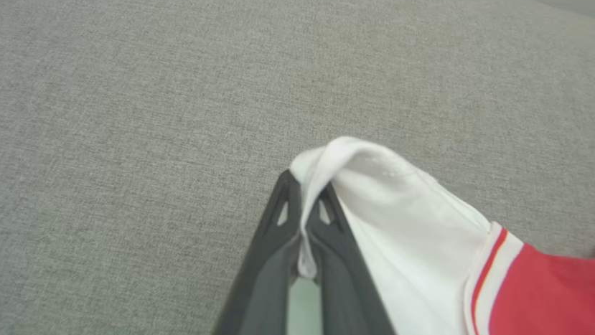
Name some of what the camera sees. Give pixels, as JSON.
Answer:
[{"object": "white sleeve", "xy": [398, 226]}]

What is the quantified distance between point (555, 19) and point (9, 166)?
45.6 cm

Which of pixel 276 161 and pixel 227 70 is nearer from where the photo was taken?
pixel 276 161

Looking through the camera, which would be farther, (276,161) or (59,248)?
(276,161)

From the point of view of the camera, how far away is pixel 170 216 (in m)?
0.168

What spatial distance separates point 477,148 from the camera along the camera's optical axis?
217 mm

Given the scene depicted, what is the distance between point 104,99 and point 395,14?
22.8 centimetres

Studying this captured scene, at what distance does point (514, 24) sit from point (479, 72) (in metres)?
0.102

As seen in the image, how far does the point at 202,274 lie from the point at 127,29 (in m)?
0.173

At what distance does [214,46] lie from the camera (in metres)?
0.230

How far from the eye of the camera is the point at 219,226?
0.555 feet

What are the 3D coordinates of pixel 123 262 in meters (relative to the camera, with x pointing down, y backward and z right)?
(0.042, -0.155, -0.078)

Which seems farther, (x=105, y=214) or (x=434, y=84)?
(x=434, y=84)

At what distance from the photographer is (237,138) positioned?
0.640 ft

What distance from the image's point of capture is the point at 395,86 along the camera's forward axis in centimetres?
23.4

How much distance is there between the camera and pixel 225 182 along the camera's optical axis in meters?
0.181

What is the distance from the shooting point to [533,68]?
27.2cm

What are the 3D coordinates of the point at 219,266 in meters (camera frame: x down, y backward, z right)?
(0.045, -0.161, -0.036)
